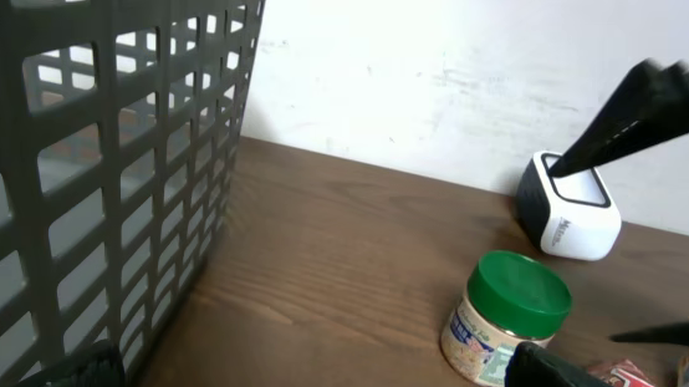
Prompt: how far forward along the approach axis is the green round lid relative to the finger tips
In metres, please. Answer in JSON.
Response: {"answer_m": 0.14}

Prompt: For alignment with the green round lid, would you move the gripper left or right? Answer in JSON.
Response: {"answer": "right"}

